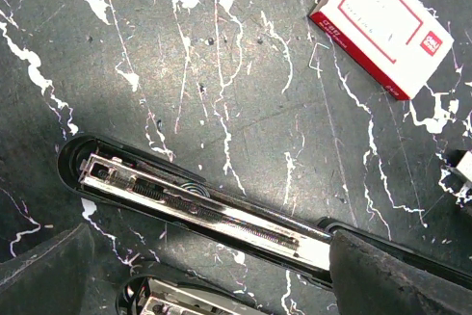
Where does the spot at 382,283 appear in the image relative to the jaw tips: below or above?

below

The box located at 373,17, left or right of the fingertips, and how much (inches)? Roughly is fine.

3 right

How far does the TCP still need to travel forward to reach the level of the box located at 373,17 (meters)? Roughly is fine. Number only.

0.11

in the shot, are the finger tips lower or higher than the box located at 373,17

lower

